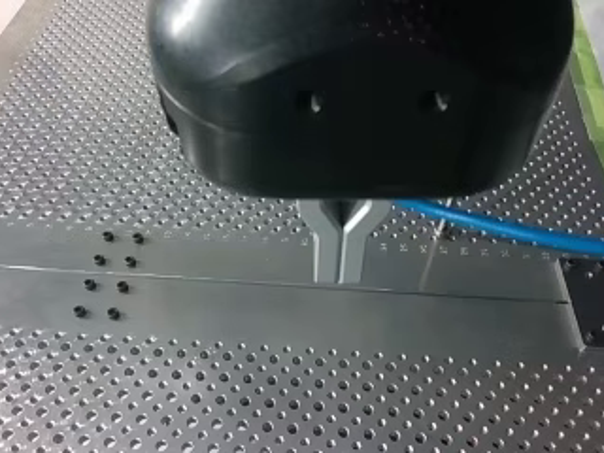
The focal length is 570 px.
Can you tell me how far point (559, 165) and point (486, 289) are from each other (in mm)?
214

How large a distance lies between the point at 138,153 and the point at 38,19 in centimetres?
35.0

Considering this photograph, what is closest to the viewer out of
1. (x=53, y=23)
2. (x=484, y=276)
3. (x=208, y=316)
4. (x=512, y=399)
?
(x=512, y=399)

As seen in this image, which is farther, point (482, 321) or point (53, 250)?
point (53, 250)

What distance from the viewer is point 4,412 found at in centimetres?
45.1

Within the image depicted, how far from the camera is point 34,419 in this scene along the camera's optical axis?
447 mm

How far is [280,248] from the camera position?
22.53 inches

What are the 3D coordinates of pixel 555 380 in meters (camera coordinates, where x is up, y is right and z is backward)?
(-0.130, 0.214, -0.485)

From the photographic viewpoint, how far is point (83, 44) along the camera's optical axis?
80.8 cm

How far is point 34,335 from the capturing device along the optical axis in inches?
19.66

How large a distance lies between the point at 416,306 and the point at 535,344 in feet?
0.35

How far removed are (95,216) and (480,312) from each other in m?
0.39

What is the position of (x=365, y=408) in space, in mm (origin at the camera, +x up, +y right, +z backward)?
(-148, 52, -464)

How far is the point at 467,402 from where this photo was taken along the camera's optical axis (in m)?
0.47

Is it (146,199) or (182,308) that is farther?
(146,199)

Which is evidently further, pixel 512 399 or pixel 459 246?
pixel 459 246

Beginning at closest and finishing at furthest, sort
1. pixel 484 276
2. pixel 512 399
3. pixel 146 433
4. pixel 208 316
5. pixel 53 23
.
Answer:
pixel 146 433 < pixel 512 399 < pixel 208 316 < pixel 484 276 < pixel 53 23

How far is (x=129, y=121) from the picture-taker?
699 mm

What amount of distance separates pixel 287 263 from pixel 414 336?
139mm

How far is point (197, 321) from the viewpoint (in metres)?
0.51

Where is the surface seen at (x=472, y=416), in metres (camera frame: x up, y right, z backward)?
(-0.153, 0.138, -0.462)

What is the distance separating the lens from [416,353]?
0.50 metres

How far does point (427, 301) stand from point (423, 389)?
0.09m
